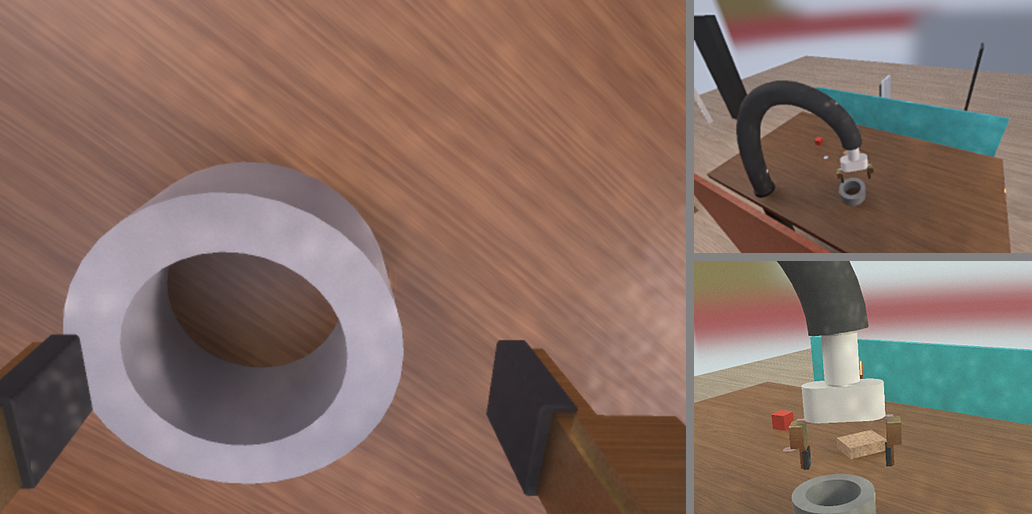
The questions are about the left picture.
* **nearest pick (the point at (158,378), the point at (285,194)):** the point at (285,194)
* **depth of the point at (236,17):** 6.4 inches
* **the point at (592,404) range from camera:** 8.9 inches
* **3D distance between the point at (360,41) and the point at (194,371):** 5.7 inches
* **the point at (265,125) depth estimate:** 6.9 inches
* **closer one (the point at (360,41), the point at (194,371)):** the point at (360,41)
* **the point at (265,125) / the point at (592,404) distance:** 7.7 inches
